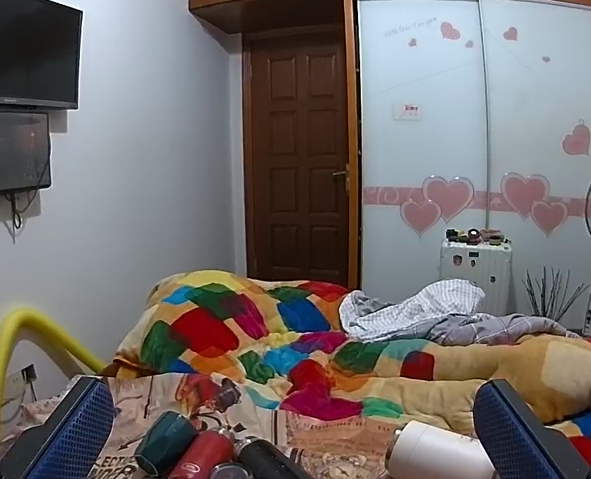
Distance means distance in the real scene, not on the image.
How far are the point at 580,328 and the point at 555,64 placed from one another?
4.879ft

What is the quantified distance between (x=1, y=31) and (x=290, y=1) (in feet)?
5.888

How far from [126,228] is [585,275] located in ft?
8.157

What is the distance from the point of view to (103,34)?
5.674 feet

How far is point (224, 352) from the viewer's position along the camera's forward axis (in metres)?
1.001

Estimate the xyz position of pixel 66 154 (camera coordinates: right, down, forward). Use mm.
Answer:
(-952, -367, 1593)

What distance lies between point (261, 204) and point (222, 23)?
1.388m

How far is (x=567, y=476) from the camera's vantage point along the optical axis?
6.8cm

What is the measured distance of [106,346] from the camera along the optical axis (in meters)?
1.855

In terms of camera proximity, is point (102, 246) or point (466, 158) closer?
point (102, 246)

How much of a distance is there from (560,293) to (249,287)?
1799mm

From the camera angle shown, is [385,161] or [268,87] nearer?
[385,161]

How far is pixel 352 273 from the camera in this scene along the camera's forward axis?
8.042ft

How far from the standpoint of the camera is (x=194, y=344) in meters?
0.995

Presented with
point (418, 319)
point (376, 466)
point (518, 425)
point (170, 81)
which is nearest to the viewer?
point (518, 425)

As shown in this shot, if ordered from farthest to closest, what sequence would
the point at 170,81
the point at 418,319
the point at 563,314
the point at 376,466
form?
the point at 170,81, the point at 563,314, the point at 418,319, the point at 376,466

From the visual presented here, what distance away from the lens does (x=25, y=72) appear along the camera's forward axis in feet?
4.083

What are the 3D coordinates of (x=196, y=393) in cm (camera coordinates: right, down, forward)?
(-20.4, 31.5, 82.8)

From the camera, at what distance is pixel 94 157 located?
177.3 centimetres

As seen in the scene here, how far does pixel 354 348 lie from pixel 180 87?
6.626ft

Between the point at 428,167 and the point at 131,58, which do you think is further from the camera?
the point at 428,167

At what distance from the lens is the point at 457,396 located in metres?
0.794

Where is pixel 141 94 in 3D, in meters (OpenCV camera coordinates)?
(-0.808, -0.779, 2.086)
